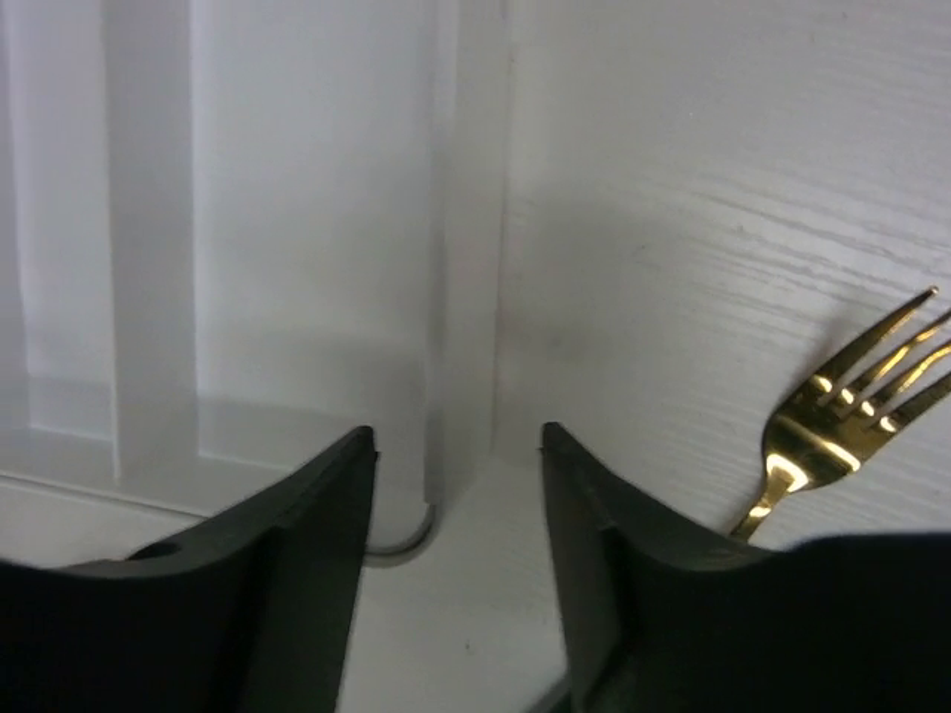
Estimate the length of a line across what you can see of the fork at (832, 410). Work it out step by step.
True span ≈ 2.5 cm
Edge pixels: (806, 378), (872, 457)
Span in pixels = sqrt((872 - 806)^2 + (457 - 378)^2) = 103 px
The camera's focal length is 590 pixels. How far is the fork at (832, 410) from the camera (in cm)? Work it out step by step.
Distance = focal length * true span / span in pixels = 590 * 2.5 / 103 = 14.3 cm
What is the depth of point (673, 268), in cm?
15.5
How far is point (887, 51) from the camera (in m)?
0.135
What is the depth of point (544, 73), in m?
0.157
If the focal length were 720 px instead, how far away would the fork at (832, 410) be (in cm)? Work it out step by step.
Distance = focal length * true span / span in pixels = 720 * 2.5 / 103 = 17.5 cm
